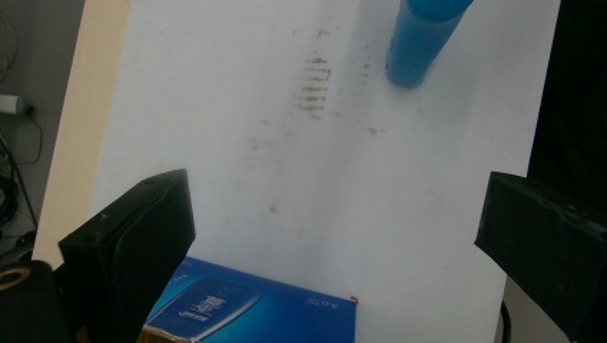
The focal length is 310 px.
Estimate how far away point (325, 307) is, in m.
0.306
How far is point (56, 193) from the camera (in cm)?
43.0
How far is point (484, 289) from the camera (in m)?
0.317
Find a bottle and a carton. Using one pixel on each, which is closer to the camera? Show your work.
Bottle: at (420, 39), depth ≈ 23.1 cm
Carton: at (251, 306), depth ≈ 27.6 cm
Depths: 23.1 < 27.6
Answer: bottle
